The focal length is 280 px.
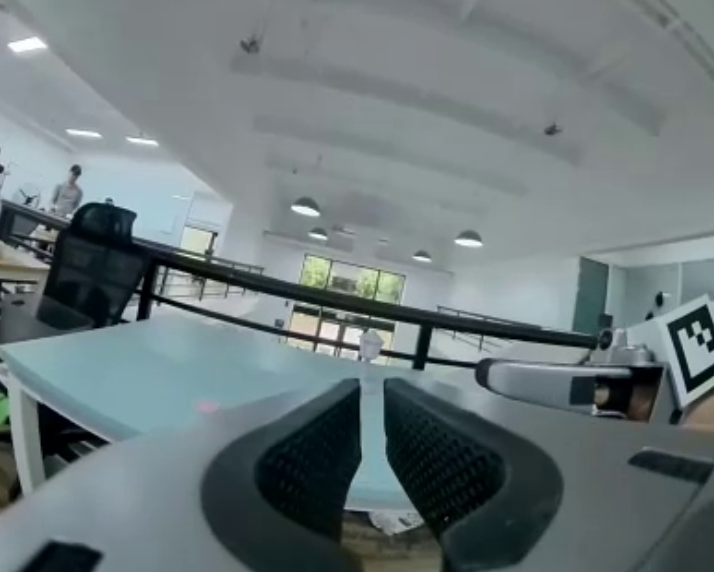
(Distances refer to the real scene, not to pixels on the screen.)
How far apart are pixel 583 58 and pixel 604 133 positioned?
4.678 feet

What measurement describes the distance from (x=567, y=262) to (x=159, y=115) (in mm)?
6480

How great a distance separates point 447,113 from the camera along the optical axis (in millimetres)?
3208

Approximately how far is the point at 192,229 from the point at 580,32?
675.4cm

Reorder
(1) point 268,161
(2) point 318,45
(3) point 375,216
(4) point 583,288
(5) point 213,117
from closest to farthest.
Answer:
(2) point 318,45 < (5) point 213,117 < (4) point 583,288 < (1) point 268,161 < (3) point 375,216

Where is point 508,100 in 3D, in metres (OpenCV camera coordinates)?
(1.896, -2.268, 2.734)

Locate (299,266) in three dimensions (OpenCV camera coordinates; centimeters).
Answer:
(-156.7, -51.3, 756.8)

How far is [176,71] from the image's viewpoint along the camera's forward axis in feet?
7.482

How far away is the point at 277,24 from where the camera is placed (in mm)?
2255

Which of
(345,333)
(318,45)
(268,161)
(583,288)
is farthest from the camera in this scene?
(345,333)

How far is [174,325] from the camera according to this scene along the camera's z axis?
1011mm

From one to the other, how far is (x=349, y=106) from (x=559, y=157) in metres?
3.387

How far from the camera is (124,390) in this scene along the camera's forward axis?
1.533ft

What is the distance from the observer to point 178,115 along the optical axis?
2712 mm

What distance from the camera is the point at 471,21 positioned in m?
1.787

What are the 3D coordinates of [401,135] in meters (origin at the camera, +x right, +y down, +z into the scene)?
(0.718, -2.441, 4.096)

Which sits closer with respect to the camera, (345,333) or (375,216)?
(375,216)

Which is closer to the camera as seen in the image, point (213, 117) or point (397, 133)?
point (213, 117)

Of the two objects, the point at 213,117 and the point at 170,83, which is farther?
the point at 213,117

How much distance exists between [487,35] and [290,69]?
2519 millimetres

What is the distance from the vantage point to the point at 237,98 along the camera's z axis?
12.050ft

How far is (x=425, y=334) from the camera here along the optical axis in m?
1.332

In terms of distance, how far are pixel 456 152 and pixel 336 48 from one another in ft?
8.450
